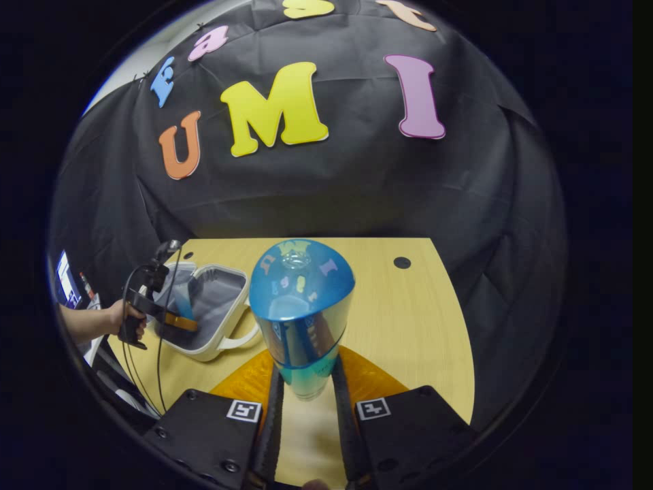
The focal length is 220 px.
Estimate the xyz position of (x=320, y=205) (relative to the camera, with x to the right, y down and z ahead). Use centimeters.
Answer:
(-2.1, -16.4, 81.2)

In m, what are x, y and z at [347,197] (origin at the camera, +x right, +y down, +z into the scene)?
(0.075, -0.190, 0.773)

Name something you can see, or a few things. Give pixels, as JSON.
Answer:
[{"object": "blue bottle", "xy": [300, 306]}]

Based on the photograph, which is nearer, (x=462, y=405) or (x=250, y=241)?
(x=462, y=405)

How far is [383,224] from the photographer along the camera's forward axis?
0.81 m

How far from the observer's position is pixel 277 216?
0.87m

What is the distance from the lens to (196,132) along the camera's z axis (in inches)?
26.85

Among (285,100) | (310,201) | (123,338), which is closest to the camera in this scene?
(123,338)

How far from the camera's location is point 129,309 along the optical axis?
0.28 m

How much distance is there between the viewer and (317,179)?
748 millimetres

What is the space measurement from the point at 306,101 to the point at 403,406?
0.79m

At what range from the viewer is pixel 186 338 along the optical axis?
17.84 inches

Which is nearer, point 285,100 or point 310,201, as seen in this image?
point 285,100

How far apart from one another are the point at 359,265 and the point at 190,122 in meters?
0.91

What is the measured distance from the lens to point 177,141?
71.1 cm

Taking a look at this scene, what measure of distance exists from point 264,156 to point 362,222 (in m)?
0.45

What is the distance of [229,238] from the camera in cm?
98.9

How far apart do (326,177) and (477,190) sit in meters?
0.55
